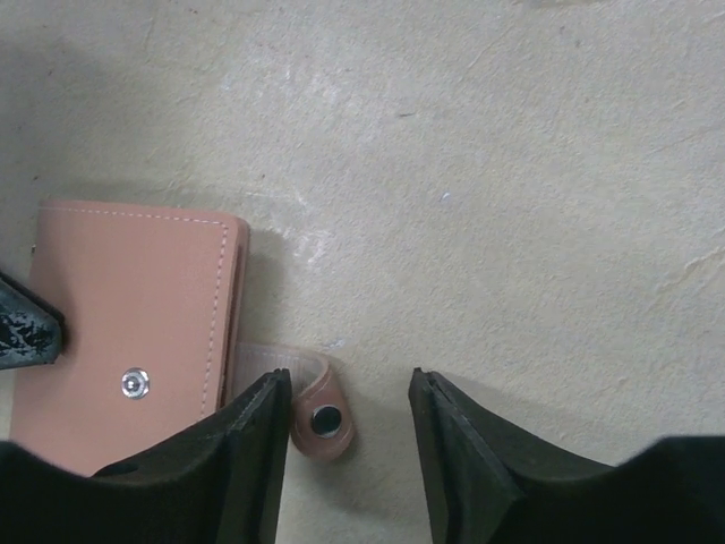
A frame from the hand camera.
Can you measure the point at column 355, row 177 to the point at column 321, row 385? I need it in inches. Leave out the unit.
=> 2.7
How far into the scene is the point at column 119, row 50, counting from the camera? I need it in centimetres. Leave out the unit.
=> 17.5
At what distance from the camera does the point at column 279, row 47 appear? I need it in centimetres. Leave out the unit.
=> 16.7
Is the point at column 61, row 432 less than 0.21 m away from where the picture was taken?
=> Yes
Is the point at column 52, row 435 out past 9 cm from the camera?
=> Yes
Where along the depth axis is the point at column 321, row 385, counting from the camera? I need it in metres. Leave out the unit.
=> 0.152
